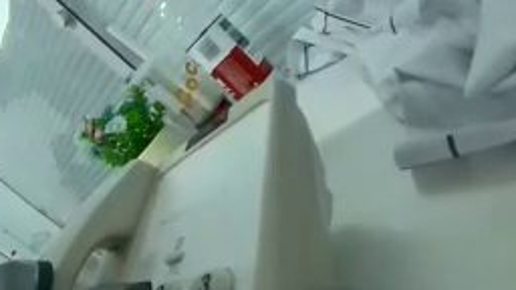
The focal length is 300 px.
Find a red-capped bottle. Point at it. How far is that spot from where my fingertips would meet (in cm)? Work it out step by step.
Where the fingertips would meet: pixel (216, 283), depth: about 10.7 cm
Red-capped bottle: pixel (208, 39), depth: about 32.5 cm
Forward = object depth - fingertip depth = 32.5 - 10.7 = 21.8 cm
Right of the fingertips: about -2.3 cm
Down from the fingertips: about -16.6 cm
Distance = sqrt(forward^2 + right^2 + down^2) = sqrt(21.8^2 + (-2.3)^2 + (-16.6)^2) = 27.5 cm
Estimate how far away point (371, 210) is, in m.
0.15
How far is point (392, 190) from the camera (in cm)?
14.5
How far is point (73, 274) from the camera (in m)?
0.12
